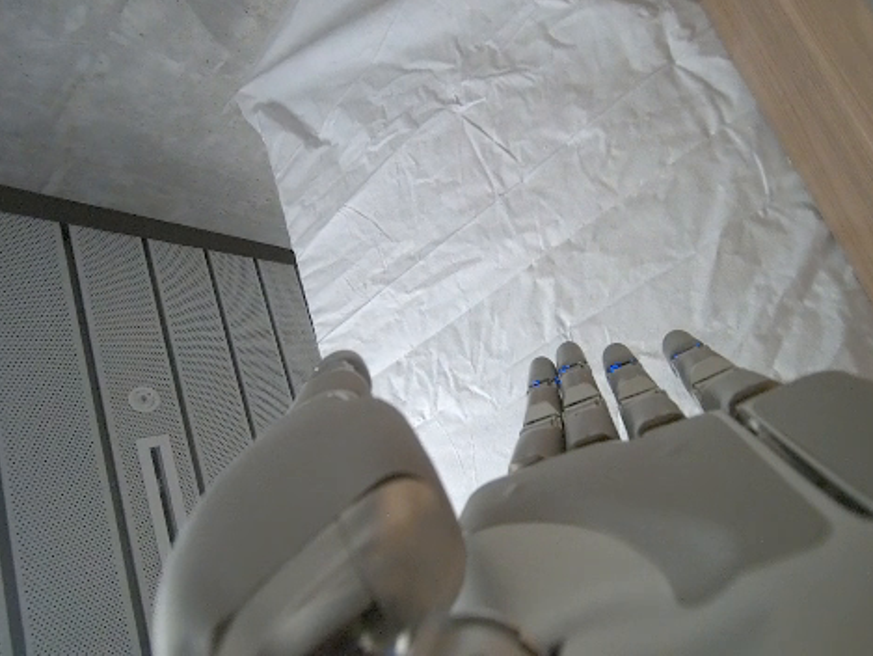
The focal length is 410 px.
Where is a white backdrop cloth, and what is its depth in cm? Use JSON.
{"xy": [540, 187], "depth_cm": 64.6}
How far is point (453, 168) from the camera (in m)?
0.724
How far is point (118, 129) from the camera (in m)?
1.126
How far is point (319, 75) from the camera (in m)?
0.906
